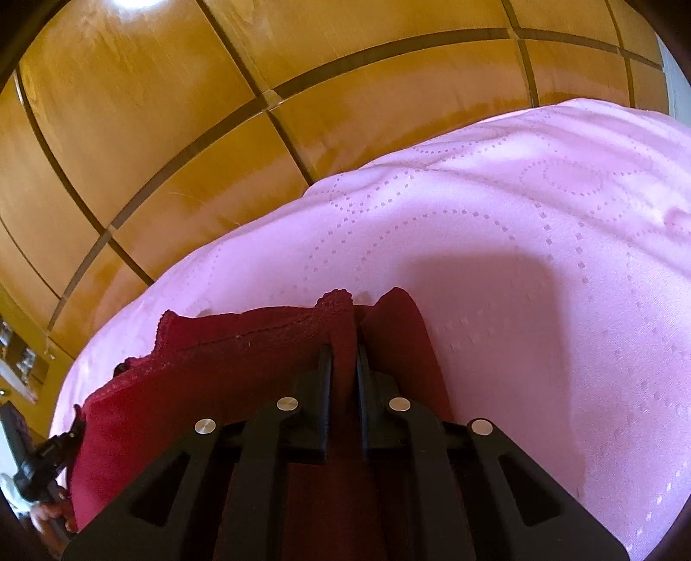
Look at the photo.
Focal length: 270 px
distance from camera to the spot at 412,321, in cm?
11.8 cm.
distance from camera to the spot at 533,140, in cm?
18.8 cm.
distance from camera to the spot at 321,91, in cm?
26.9 cm.
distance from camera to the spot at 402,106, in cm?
29.1 cm.
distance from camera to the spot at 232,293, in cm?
21.9 cm.
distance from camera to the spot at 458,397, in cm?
9.5 cm.
